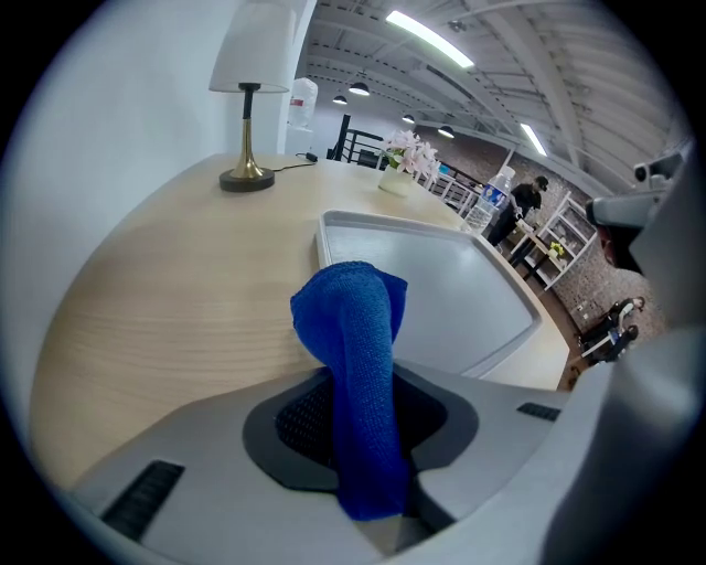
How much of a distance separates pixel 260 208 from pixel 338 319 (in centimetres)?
27.6

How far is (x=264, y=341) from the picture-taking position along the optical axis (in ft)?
0.414

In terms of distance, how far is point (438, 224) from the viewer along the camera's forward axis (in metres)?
0.431

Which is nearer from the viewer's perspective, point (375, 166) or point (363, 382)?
point (363, 382)

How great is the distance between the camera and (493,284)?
10.49 inches

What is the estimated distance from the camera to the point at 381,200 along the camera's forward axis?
43.2 cm

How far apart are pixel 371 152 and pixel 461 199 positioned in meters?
2.610

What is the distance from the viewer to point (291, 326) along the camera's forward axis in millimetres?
143

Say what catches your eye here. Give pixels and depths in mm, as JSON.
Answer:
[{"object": "blue cloth", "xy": [355, 332], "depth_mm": 87}]

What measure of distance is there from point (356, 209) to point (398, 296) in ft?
0.938

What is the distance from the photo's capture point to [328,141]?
3.931m

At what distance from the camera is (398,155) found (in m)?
0.406

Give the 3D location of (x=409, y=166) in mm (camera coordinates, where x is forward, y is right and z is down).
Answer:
(417, 163, -331)

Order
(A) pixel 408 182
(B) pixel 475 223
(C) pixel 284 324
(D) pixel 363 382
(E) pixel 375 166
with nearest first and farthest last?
(D) pixel 363 382
(C) pixel 284 324
(B) pixel 475 223
(A) pixel 408 182
(E) pixel 375 166

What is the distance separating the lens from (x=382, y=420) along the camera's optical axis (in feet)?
0.218

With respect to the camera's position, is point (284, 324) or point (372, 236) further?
point (372, 236)

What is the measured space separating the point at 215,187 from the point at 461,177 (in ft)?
17.560

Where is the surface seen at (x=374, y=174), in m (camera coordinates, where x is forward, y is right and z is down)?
(0.660, 0.091, -0.461)
